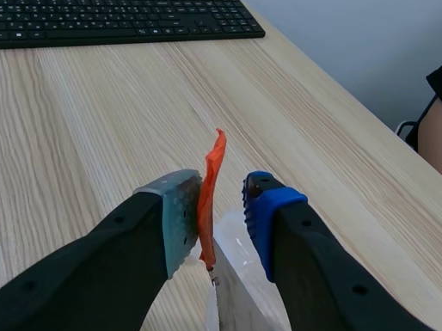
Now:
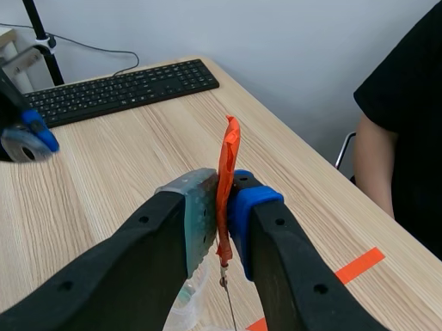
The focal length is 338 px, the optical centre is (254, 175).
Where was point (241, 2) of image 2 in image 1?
out of view
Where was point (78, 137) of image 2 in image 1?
[75, 68]
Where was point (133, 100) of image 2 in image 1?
[155, 31]
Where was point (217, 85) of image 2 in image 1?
[262, 34]
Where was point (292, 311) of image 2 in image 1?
on the gripper
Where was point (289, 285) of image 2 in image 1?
on the gripper
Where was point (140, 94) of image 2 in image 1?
[164, 25]
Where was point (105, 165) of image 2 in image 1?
[119, 113]
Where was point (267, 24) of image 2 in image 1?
out of view
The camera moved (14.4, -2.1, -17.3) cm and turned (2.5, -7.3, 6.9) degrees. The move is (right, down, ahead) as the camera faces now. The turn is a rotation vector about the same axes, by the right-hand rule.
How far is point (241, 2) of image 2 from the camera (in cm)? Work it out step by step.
Match in image 1: out of view, so can't triangulate
Depth ≈ 76.5 cm
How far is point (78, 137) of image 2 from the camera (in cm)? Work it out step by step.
Match in image 1: (75, 68)
Lens distortion: small
Without the rotation = (75, 68) rotated by (-2.5, 7.3, -6.9) degrees = (119, 108)
Disparity in x = 119 − 78 = 41 px
Pixels from centre = 119 − 254 = -135 px
Depth = (focal length × move right − pixels from centre × move ahead) / disparity = (338 × 14.4 − (-135) × (-17.3)) / 41 = (4867.2 − 2335.5) / 41 = 2531.7 / 41 = 61.7 cm
